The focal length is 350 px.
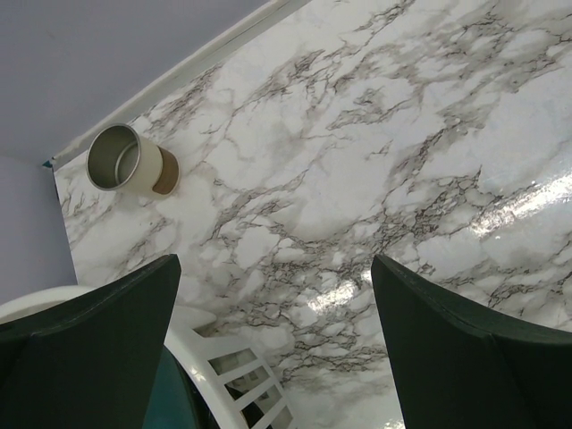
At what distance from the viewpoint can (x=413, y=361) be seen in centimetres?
10.0

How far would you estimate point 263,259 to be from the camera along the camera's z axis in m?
0.398

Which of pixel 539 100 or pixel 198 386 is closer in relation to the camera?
pixel 198 386

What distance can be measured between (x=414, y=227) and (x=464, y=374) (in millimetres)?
294

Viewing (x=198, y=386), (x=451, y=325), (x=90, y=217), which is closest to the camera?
(x=451, y=325)

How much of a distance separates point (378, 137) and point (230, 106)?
19.4 centimetres

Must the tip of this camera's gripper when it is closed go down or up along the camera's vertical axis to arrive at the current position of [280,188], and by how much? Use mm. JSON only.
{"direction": "up", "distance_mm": 54}

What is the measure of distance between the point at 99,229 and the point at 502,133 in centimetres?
50.4

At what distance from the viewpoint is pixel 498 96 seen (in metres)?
0.343

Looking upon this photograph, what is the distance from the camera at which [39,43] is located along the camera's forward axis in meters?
0.398

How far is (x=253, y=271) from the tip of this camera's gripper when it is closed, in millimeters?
256

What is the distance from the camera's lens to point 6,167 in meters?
0.516

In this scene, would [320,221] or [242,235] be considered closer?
[320,221]

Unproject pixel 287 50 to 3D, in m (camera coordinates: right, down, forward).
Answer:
(-0.001, -0.209, 0.433)

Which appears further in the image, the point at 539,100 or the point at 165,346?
the point at 539,100

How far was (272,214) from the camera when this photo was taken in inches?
15.87

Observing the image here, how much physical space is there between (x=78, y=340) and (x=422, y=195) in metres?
0.333

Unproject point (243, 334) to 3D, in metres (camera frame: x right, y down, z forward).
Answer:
(-0.050, 0.130, 0.392)

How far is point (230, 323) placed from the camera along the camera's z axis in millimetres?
399

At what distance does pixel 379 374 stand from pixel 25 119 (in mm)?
558

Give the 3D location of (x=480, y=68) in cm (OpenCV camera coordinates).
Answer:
(19.6, -15.3, 35.3)

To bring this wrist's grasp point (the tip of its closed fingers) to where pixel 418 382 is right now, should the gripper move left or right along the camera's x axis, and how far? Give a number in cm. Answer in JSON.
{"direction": "right", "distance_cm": 4.2}

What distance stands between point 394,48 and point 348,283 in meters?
0.264

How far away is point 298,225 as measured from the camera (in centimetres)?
39.1

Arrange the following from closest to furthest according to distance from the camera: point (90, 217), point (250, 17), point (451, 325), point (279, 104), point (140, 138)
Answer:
point (451, 325) → point (140, 138) → point (279, 104) → point (250, 17) → point (90, 217)

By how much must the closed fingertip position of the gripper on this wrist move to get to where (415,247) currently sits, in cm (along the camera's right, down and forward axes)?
(13.2, 0.9, 19.7)

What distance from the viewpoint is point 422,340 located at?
0.093 meters
